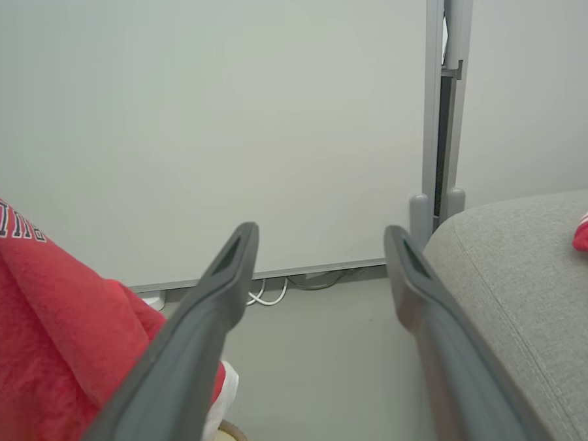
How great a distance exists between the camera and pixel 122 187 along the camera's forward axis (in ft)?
2.289

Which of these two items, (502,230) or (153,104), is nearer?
(502,230)

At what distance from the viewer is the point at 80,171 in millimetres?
683

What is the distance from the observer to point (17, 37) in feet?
1.853

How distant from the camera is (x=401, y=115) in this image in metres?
0.594

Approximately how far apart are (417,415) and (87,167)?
2.537 ft

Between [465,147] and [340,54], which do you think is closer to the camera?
[340,54]

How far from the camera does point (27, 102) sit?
0.621 meters

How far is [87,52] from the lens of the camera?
0.572 m

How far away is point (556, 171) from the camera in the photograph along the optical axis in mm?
635

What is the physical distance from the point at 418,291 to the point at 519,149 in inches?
28.34

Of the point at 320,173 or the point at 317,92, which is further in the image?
the point at 320,173

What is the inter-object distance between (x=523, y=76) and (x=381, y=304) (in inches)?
21.78

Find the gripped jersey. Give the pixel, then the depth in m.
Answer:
(7,311), 0.187 m

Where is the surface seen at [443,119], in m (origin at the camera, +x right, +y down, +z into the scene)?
(0.293, -0.200, 0.600)

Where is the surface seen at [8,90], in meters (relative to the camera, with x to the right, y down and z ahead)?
(-0.526, -0.240, 0.610)

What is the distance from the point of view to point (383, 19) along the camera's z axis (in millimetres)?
518

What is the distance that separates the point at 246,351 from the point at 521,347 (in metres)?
0.568
